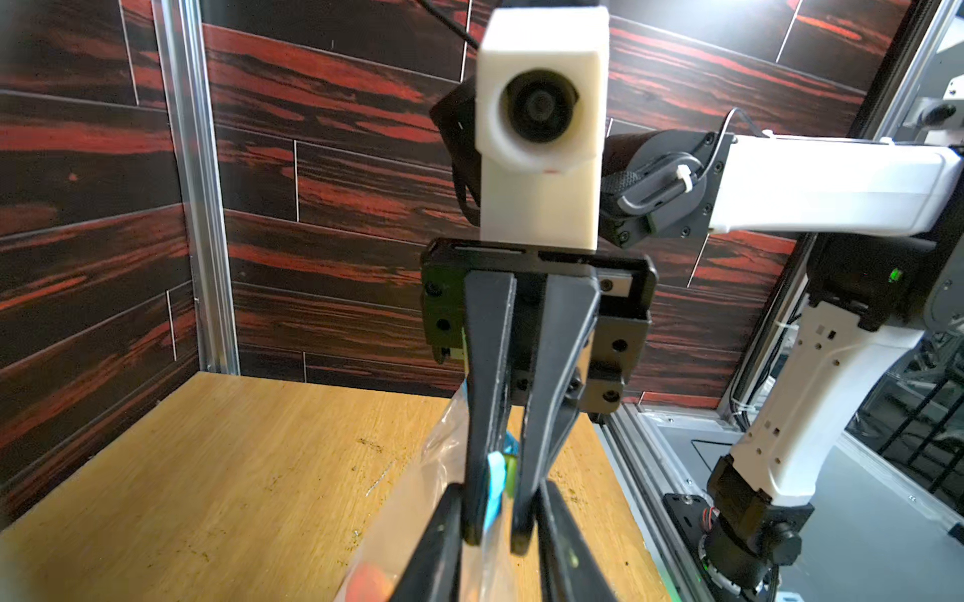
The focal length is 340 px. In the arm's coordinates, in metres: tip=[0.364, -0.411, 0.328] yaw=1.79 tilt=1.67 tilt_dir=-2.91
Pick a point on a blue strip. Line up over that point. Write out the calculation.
Blue strip: pixel (493, 485)
Spot straight below the gripper: (494, 495)
Error right in the picture ≈ -0.001 m
Error up in the picture ≈ 0.002 m
Picture right, in the arm's axes = (cos(yaw), sin(yaw)) = (cos(1.79), sin(1.79)) = (-0.217, 0.976)
Picture up, in the arm's axes = (-sin(yaw), cos(yaw)) = (-0.976, -0.217)
Move = error right × picture right + error up × picture up = -0.001 × (-0.217, 0.976) + 0.002 × (-0.976, -0.217) = (-0.002, -0.001) m
Target = tip + move = (0.364, -0.411) + (-0.002, -0.001) = (0.362, -0.412) m
Length of the move = √((-0.002)² + (-0.001)²) = 0.002 m
Lined up already (within 0.02 m)? 0.002 < 0.02, so yes
